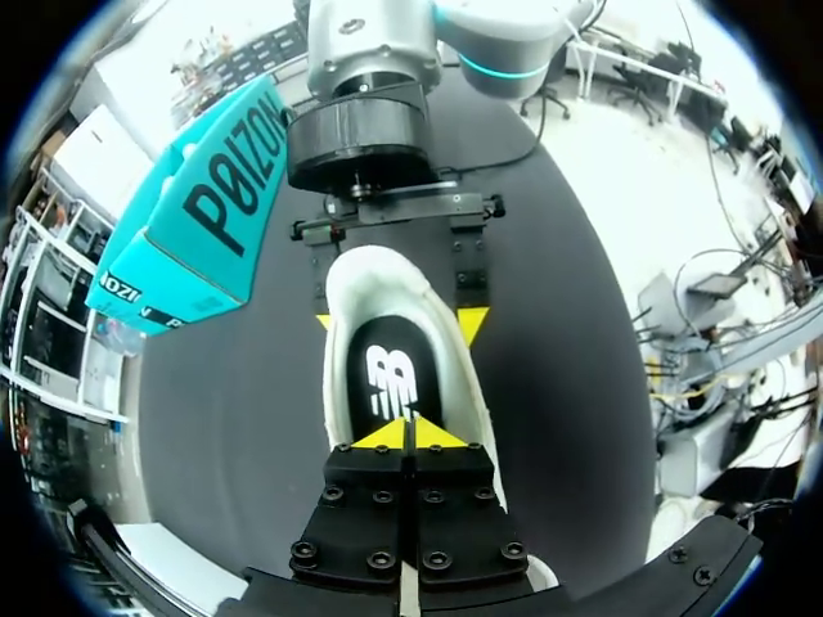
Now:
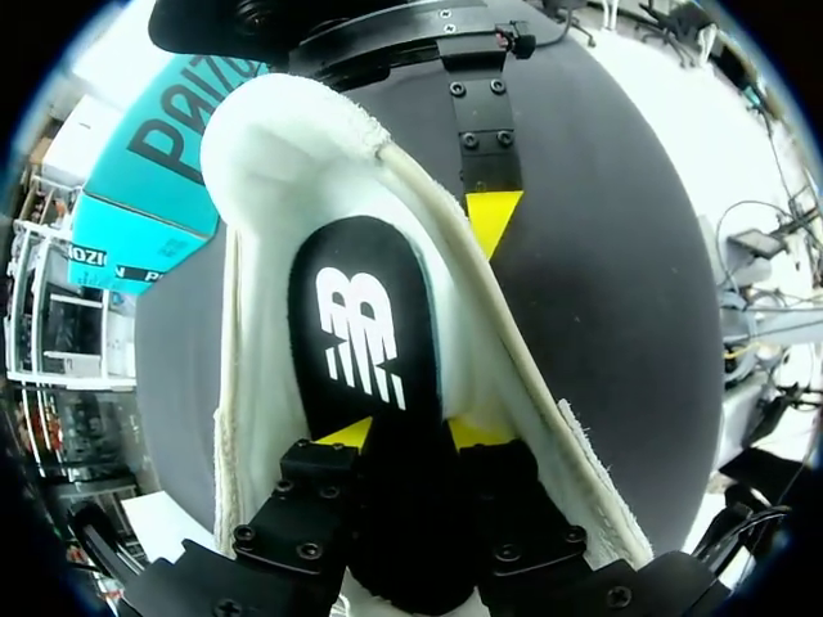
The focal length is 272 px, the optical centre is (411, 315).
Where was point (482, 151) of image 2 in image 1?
[469, 284]
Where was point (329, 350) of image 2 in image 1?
[373, 396]
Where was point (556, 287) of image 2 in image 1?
[512, 359]
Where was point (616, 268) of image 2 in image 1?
[554, 343]
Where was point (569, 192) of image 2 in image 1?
[524, 294]
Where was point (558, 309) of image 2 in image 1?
[514, 372]
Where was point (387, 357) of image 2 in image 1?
[411, 401]
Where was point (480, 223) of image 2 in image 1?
[466, 325]
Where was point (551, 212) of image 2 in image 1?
[510, 310]
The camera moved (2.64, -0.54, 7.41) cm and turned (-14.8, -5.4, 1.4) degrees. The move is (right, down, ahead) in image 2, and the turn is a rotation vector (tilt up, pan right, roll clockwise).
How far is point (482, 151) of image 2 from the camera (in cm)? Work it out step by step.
Same point in image 1: (469, 284)
Lens distortion: too large to triangulate
Estimated depth ≈ 7.8 cm
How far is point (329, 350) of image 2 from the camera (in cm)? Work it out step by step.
Same point in image 1: (373, 396)
Lens distortion: small
Corrected for the turn = (373, 396) rotated by (14.8, 5.4, -1.4) degrees = (401, 324)
Disparity in x = 401 - 329 = 72 px
Pixels from centre = 401 - 411 = -10 px
Depth = (focal length * move right - pixels from centre * move ahead) / disparity = (272 * 2.64 - (-10) * 7.41) / 72 = (718.08 - (-74.1)) / 72 = 792.18 / 72 = 11.0 cm
